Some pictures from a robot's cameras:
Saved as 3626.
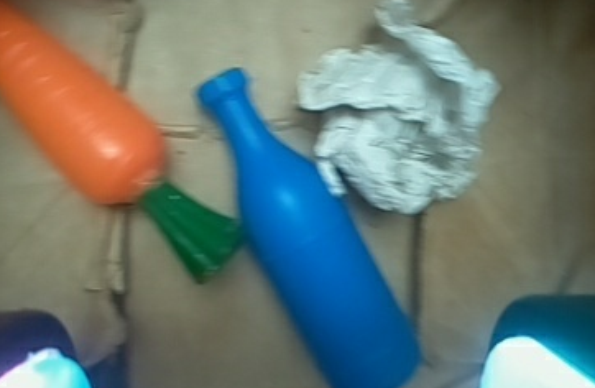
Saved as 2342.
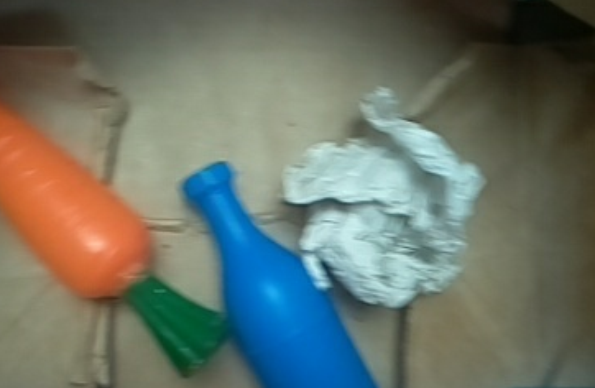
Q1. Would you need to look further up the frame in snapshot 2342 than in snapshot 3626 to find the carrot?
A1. no

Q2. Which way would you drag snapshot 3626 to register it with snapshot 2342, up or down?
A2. down

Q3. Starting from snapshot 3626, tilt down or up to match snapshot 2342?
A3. up

